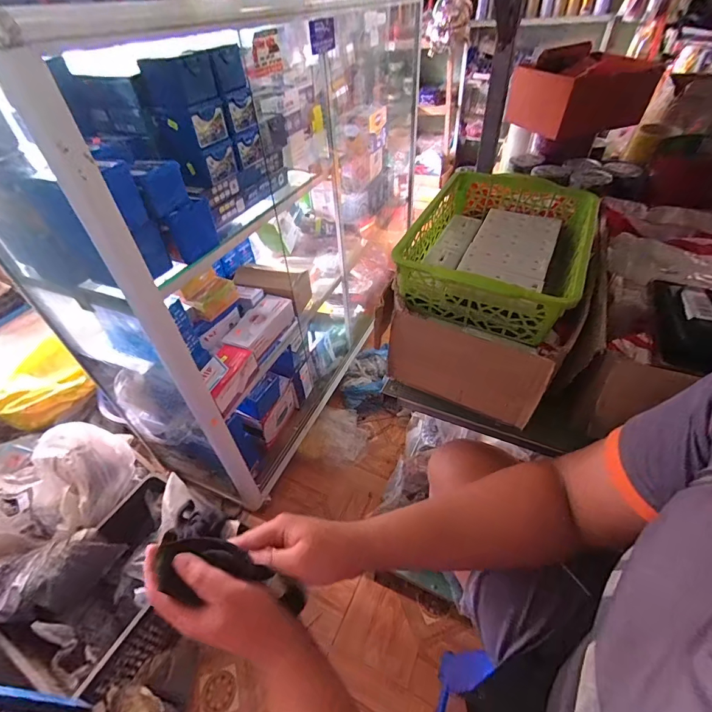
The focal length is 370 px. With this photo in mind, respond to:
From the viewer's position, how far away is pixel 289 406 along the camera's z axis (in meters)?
1.282

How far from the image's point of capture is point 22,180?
53.2 centimetres

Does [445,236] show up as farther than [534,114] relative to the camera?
No

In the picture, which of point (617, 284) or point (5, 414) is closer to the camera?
point (617, 284)

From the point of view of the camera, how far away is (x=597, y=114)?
2.367ft

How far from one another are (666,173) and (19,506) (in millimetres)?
1579

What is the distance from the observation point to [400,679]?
0.880 metres

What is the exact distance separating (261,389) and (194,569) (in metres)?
0.771

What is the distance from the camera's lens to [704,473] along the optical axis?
9.60 inches

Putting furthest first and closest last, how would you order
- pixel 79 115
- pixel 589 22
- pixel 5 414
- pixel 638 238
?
pixel 589 22, pixel 5 414, pixel 79 115, pixel 638 238

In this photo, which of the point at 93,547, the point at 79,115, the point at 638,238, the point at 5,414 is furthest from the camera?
the point at 5,414

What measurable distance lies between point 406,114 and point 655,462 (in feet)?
7.908

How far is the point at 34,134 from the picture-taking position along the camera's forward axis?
1.429ft

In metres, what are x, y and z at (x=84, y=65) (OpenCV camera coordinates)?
(-0.486, -0.521, 0.665)

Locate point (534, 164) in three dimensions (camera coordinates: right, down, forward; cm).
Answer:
(35.7, -38.5, 74.3)

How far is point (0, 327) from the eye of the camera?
205.9 cm

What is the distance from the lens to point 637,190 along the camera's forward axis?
0.663 metres

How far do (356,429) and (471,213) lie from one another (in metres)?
0.908

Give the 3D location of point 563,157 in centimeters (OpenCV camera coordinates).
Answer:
(46.4, -44.3, 82.9)

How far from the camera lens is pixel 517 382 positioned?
446mm

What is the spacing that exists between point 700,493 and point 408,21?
2.875 m

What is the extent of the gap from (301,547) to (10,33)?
61.3cm

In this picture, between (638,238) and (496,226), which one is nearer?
(496,226)
